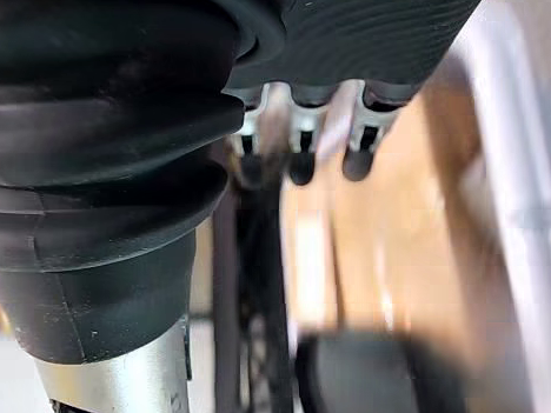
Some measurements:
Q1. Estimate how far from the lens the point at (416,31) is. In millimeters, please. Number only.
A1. 82

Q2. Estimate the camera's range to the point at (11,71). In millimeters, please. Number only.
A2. 42

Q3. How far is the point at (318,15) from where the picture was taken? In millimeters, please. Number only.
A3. 72

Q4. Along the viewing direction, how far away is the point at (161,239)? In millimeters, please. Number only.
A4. 60

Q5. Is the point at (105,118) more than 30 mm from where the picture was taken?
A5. Yes.

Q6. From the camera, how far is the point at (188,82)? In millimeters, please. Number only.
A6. 57

